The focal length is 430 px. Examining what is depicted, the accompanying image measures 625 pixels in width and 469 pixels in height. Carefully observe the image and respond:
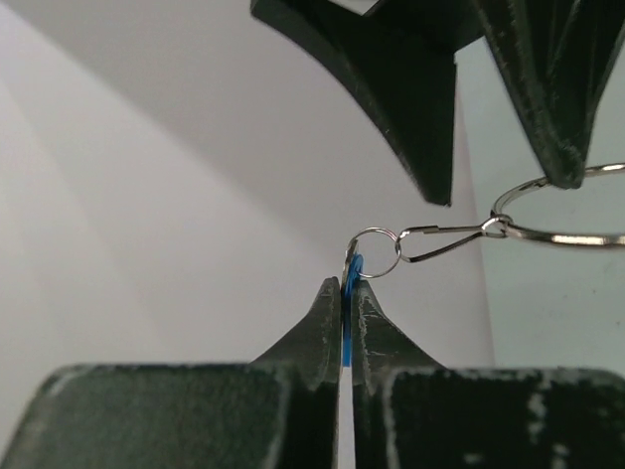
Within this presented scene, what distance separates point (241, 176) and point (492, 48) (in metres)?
0.619

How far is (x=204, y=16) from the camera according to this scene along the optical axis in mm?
771

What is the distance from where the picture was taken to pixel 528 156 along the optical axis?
0.611 metres

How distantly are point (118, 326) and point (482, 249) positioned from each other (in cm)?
60.0

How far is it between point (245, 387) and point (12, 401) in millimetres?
727

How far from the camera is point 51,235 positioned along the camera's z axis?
2.144 feet

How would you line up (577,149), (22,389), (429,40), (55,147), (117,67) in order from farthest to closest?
(117,67), (55,147), (22,389), (429,40), (577,149)

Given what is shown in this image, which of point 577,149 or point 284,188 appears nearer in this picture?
point 577,149

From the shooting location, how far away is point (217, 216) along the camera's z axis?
70.0cm

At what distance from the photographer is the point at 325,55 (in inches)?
7.29

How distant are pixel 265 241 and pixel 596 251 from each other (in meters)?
0.471

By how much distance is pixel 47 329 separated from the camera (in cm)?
63.1

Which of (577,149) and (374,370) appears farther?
(577,149)

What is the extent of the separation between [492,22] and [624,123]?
441mm

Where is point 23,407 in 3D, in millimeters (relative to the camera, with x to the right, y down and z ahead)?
(-386, 233, 609)

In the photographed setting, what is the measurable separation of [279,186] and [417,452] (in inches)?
27.76

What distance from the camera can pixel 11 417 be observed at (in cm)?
60.5

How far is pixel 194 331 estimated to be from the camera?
660 millimetres

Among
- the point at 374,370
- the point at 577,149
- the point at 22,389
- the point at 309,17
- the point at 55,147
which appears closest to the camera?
the point at 374,370

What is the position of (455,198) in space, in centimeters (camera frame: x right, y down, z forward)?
(26.4, -6.7, 76.6)

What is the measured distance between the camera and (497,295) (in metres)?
0.694

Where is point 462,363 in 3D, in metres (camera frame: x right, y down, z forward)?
(0.255, 0.219, 0.703)

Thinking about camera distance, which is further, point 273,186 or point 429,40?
point 273,186
